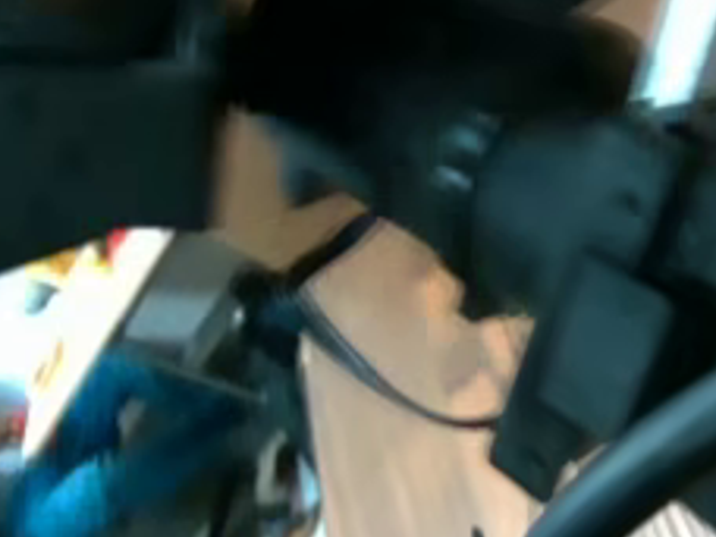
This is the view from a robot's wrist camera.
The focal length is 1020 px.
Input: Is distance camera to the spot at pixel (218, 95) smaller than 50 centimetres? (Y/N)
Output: Y.
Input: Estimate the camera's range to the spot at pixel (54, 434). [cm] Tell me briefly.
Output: Estimated at 244 centimetres.
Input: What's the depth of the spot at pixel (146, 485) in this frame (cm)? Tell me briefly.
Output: Estimated at 251 centimetres.
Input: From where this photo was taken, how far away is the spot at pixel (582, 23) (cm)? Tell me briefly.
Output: Estimated at 18 centimetres.
